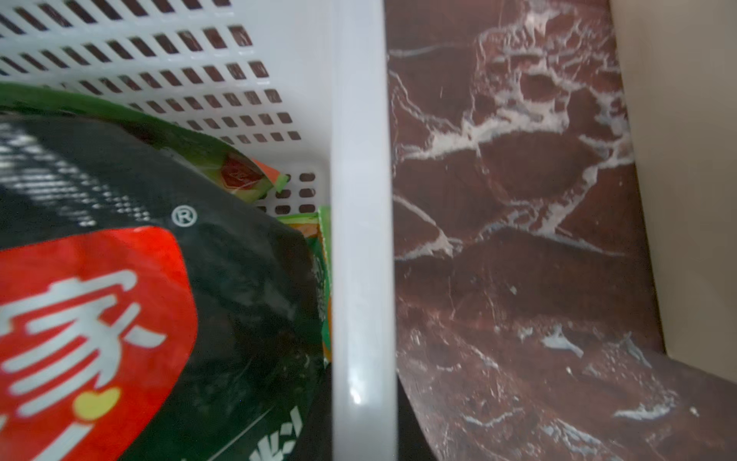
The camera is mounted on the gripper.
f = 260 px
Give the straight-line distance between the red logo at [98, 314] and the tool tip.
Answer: Around 81 millimetres to the red logo at [98, 314].
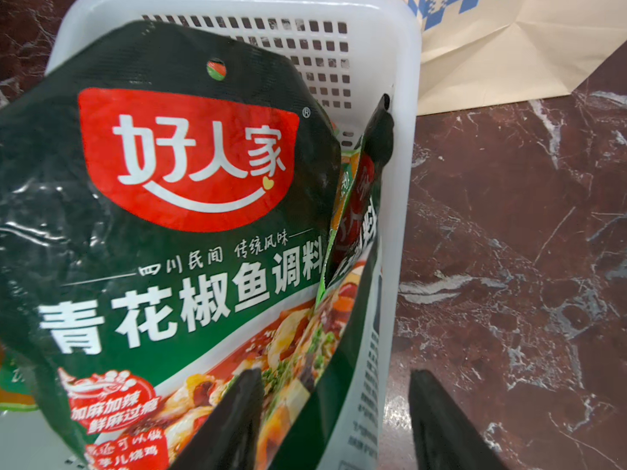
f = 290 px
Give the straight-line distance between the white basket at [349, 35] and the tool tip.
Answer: Around 207 millimetres to the white basket at [349, 35].
